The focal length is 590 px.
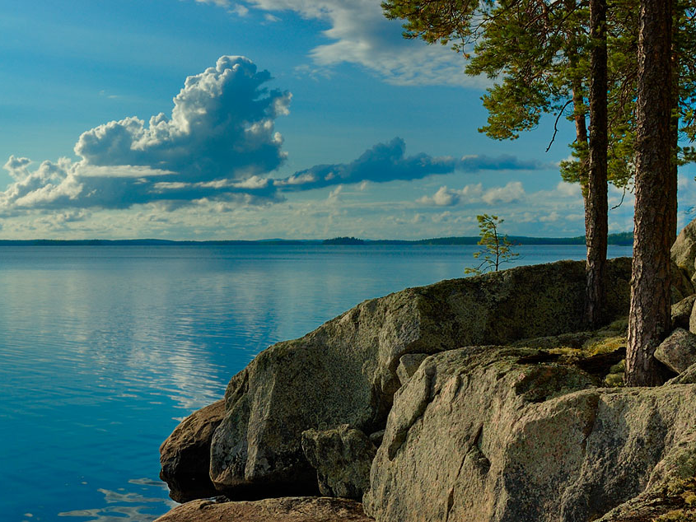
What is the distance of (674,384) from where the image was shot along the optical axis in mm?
8035

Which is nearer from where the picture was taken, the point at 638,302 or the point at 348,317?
the point at 638,302

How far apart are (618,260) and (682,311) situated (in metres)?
5.24

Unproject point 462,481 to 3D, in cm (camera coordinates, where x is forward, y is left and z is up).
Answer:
(883, -172, -330)

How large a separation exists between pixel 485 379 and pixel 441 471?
1.66 m

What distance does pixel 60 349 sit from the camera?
3912cm

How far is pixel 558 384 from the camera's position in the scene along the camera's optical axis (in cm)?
928

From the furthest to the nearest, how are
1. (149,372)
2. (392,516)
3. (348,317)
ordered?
1. (149,372)
2. (348,317)
3. (392,516)

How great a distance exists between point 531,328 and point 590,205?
4.27 metres

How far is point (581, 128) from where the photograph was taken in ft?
66.5

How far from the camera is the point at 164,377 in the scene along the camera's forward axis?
3247 cm

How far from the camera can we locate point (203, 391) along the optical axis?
94.9 feet

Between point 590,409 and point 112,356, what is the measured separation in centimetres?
3518

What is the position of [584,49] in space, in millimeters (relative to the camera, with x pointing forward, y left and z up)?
(16662, -6692, 5979)

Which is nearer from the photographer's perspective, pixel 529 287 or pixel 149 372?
pixel 529 287

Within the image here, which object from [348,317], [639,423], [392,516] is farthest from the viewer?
[348,317]

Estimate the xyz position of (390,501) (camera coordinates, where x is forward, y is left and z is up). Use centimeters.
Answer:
(1059, -77, -431)

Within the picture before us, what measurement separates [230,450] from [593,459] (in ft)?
35.6

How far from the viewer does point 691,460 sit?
5830 mm

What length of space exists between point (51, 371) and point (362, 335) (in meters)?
24.7

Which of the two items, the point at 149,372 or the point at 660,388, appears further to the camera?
the point at 149,372

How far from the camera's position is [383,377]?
47.0 feet

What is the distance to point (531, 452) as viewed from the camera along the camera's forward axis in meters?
7.79
